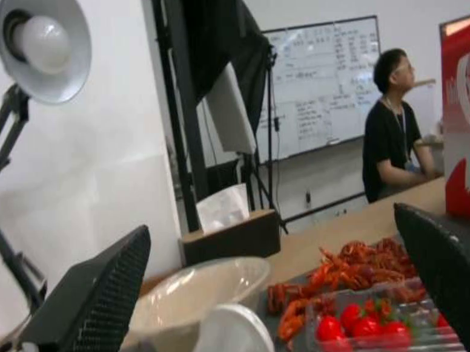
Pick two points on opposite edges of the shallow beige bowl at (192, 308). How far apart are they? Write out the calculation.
True span ≈ 18.3 cm
Edge pixels: (150, 340), (258, 258)
Span in the image = √((258 − 150)² + (340 − 258)²) = 136 px
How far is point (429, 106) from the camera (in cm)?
308.2
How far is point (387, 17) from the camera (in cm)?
308.3
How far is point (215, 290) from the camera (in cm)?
45.5
